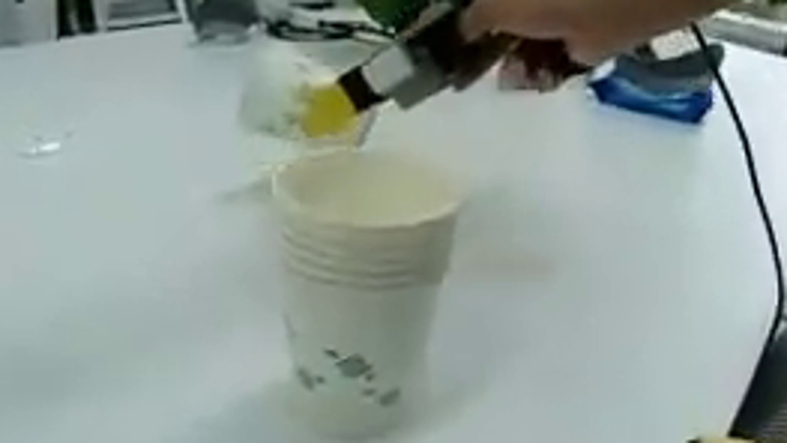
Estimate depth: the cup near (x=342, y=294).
The depth is 22.2 cm.

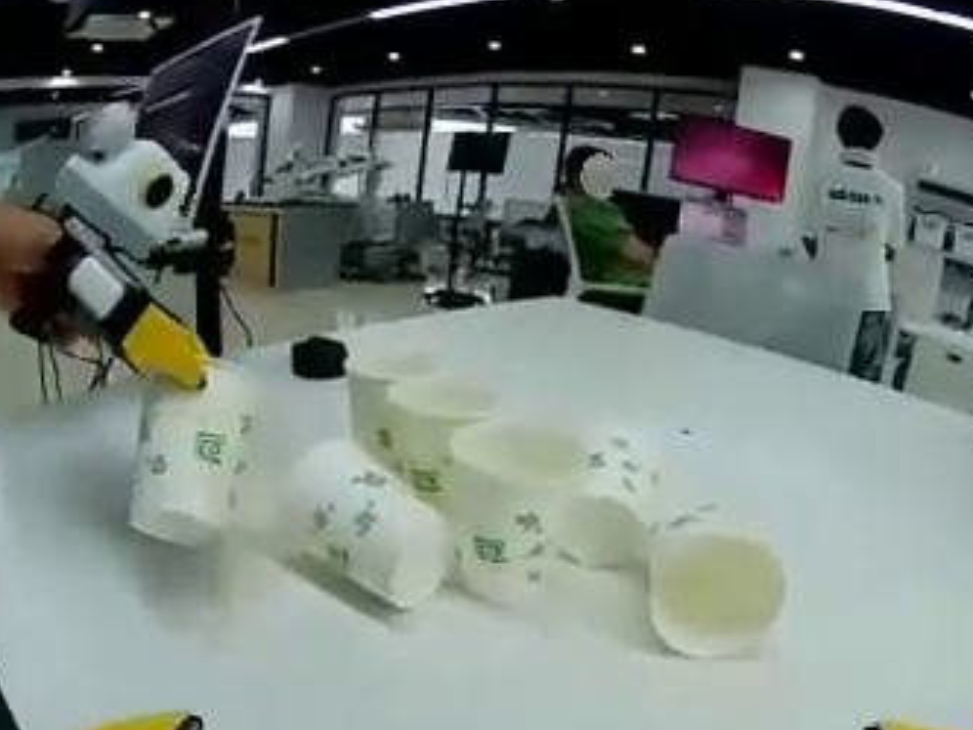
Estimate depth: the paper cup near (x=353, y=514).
The depth is 30.5 cm.

